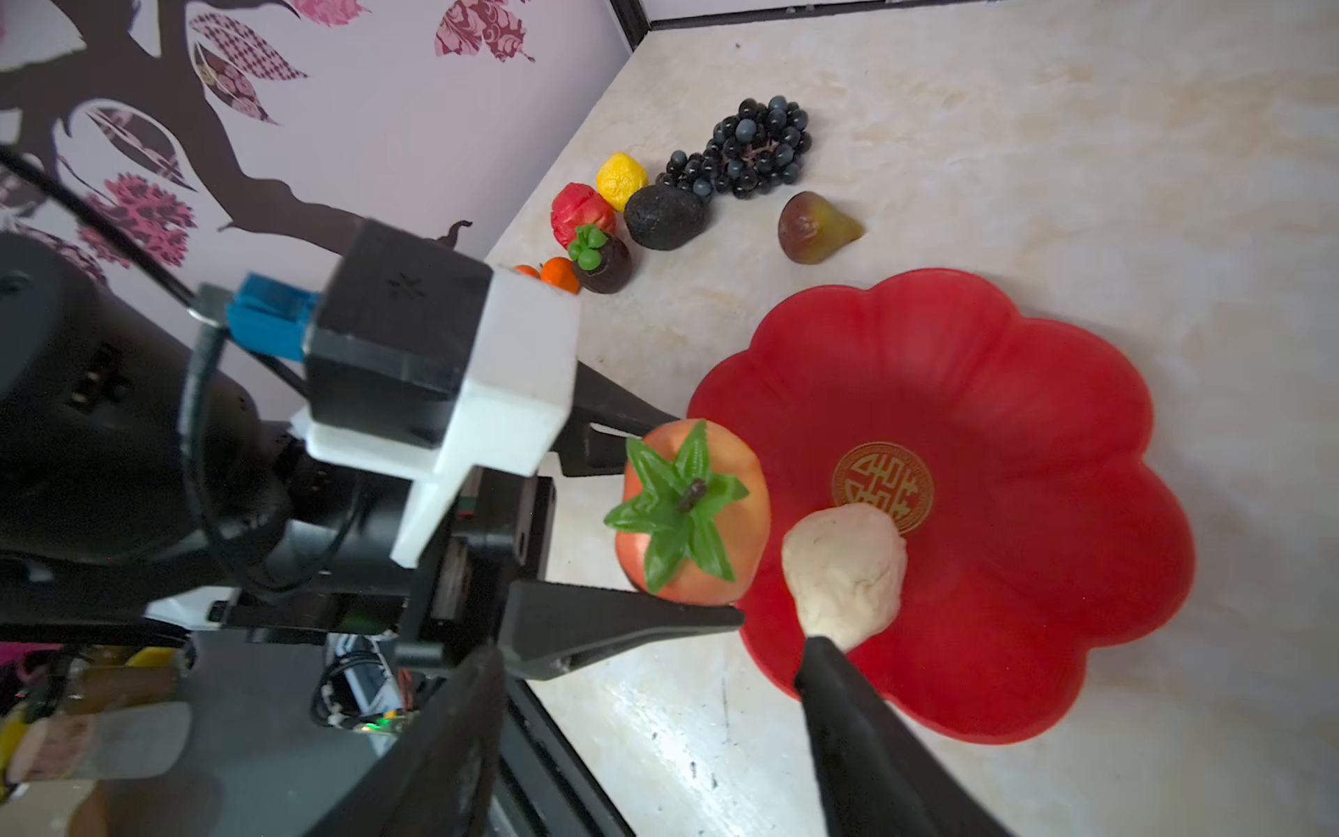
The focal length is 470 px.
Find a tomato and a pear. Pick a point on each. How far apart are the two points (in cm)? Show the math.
Tomato: at (736, 499), depth ~ 14.0 cm
Pear: at (848, 566), depth ~ 24.5 cm
Offset in the image plane ~ 9.4 cm
Depth offset = 24.5 - 14.0 = 10.5 cm
Distance = sqrt(offset in the image plane**2 + depth offset**2) = sqrt(9.4**2 + 10.5**2) = 14.1 cm
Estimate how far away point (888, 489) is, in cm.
31.0
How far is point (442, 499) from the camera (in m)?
0.113
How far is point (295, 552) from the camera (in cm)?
15.6
